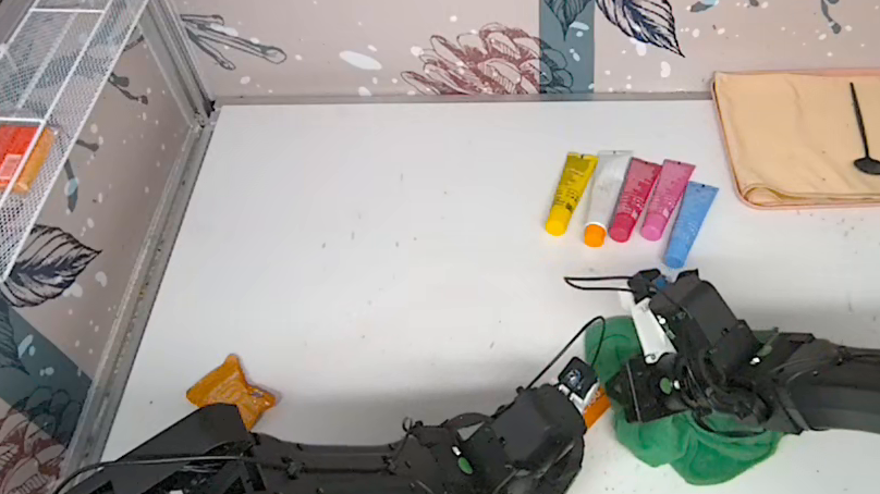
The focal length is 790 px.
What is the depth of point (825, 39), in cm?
122.5
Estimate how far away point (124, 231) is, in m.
1.14
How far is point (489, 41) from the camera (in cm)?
122.0
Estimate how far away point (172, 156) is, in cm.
123.3
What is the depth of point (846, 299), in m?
1.00
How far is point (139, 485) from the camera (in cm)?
47.5
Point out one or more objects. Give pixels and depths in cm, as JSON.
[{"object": "dark pink toothpaste tube", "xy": [640, 175], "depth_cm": 112.4}, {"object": "yellow toothpaste tube", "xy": [577, 172], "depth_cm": 112.7}, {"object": "white wire shelf basket", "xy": [85, 2], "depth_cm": 91.4}, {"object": "black ladle", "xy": [868, 164], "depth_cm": 113.5}, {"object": "beige cloth mat", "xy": [795, 137], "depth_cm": 119.6}]
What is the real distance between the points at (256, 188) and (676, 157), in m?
0.60
